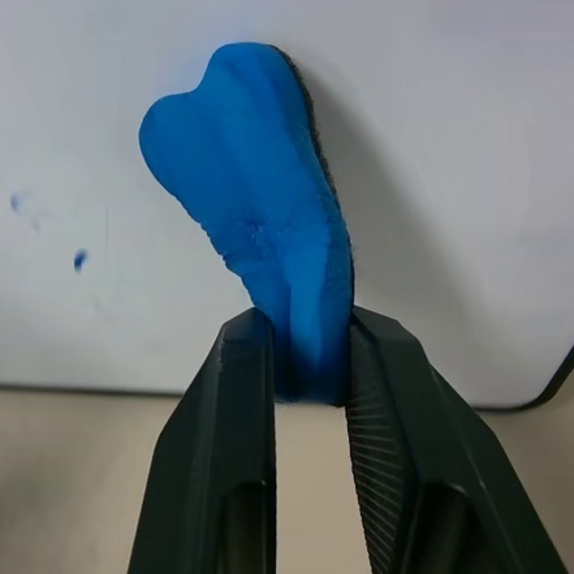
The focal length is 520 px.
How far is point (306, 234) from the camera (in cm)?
9.1
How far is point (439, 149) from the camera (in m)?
0.10
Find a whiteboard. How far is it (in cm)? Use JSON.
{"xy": [460, 112], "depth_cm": 9.8}
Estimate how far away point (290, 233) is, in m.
0.09
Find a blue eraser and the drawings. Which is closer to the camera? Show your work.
Blue eraser: at (258, 234), depth ≈ 9.6 cm
Drawings: at (78, 262), depth ≈ 13.5 cm
Comparison: 9.6 < 13.5
Closer: blue eraser
